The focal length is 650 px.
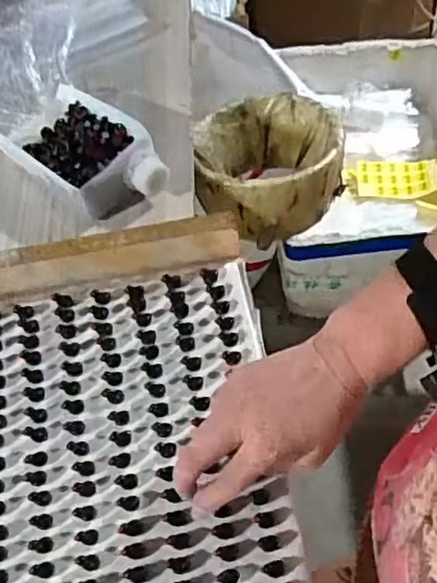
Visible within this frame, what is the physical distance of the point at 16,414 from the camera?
0.515 metres

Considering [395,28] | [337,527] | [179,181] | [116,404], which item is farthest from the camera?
[395,28]

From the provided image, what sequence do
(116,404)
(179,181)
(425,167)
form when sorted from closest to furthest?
(116,404) < (179,181) < (425,167)

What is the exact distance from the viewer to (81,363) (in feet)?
1.748

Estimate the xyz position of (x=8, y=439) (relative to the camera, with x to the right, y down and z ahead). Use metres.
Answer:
(-0.163, 0.116, 0.503)

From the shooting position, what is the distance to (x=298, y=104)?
31.23 inches

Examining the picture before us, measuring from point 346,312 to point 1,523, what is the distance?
0.291 meters

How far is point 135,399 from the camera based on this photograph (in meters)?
0.507

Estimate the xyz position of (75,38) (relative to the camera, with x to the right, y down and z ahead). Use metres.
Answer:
(-0.166, -0.293, 0.810)

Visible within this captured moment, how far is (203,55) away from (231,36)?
0.202ft

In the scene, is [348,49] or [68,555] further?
[348,49]

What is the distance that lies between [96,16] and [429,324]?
615 millimetres

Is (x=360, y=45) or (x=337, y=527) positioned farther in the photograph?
(x=360, y=45)

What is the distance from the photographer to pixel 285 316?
139.1cm

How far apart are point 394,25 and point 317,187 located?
1236 mm

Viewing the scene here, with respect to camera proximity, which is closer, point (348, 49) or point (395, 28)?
point (348, 49)

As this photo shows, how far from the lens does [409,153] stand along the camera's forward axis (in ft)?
4.794

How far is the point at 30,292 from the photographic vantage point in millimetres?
576

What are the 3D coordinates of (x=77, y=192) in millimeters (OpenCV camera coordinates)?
(-134, -92, 643)

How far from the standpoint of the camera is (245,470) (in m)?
0.392

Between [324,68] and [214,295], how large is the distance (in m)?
1.042

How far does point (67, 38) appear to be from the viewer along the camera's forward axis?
0.808 m

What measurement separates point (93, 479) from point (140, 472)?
35 millimetres
